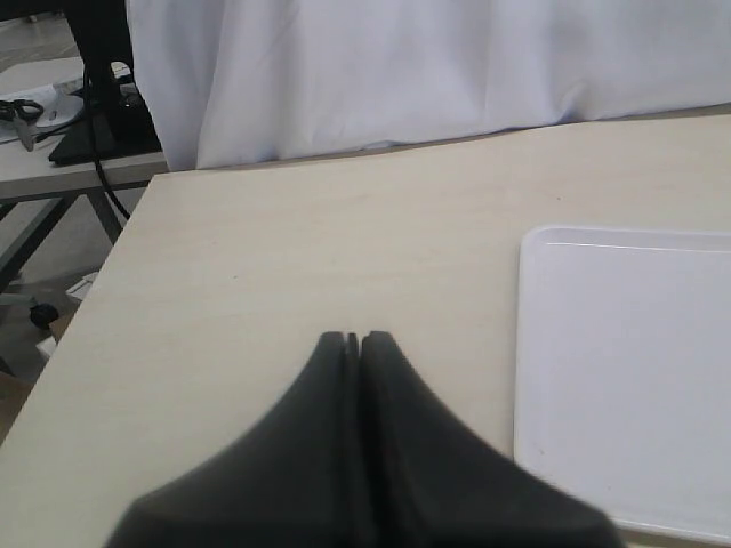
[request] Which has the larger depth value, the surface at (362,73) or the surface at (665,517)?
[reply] The surface at (362,73)
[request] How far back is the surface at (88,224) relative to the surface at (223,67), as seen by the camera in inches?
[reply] 56.3 inches
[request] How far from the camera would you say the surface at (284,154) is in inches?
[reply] 26.3 inches
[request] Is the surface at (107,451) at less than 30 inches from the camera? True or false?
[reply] True
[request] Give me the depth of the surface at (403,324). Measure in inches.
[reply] 16.0 inches
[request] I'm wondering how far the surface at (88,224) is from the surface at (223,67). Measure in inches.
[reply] 65.4 inches
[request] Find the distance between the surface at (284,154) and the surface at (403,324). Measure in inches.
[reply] 13.1 inches
